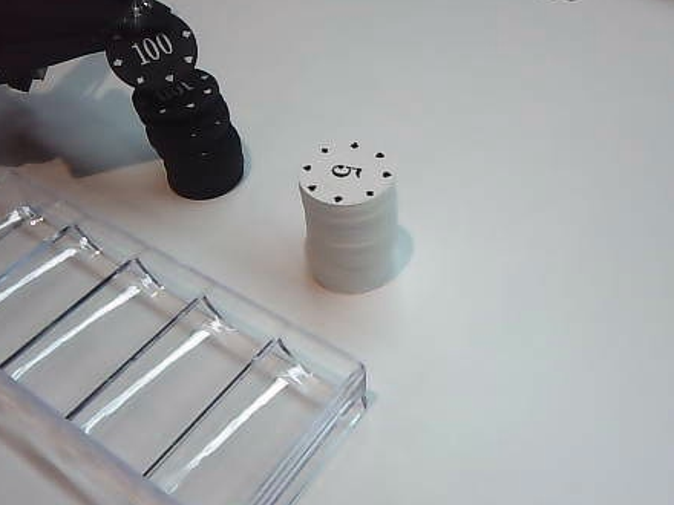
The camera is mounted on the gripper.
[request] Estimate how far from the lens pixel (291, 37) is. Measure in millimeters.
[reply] 462 mm
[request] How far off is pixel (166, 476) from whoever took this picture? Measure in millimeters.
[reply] 256 mm
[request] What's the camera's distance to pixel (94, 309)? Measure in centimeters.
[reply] 31.4 cm
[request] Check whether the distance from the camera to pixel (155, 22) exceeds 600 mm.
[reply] no
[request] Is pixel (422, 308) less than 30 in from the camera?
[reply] yes
